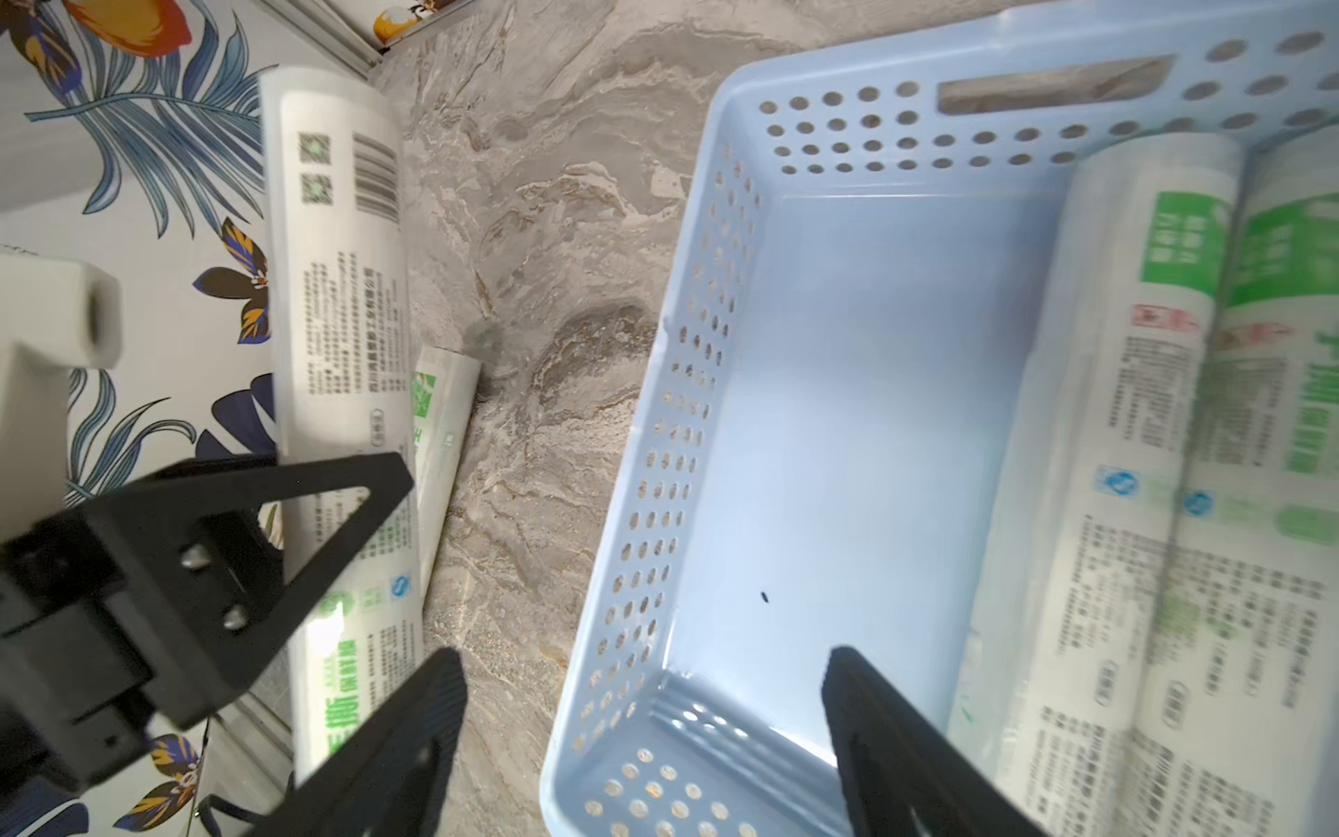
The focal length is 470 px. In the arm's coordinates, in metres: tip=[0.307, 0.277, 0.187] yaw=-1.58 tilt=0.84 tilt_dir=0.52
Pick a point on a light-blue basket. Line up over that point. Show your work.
Light-blue basket: at (797, 524)
Where the gripper would land: (816, 589)
Offset right in the picture ≈ -0.007 m
Offset up in the picture ≈ 0.031 m
Picture right, in the arm's axes = (cos(yaw), sin(yaw)) = (cos(-1.58), sin(-1.58)) = (-0.009, -1.000)
Picture up, in the arm's axes = (-sin(yaw), cos(yaw)) = (1.000, -0.009)
Move = offset right × picture right + offset up × picture up = -0.007 × (-0.009, -1.000) + 0.031 × (1.000, -0.009) = (0.031, 0.007) m
New position = tip + move = (0.307, 0.277) + (0.031, 0.007) = (0.338, 0.284) m
Length of the move = √(0.031² + 0.007²) = 0.032 m
Lined up to begin with (within 0.02 m)? 0.032 ≥ 0.02, so no
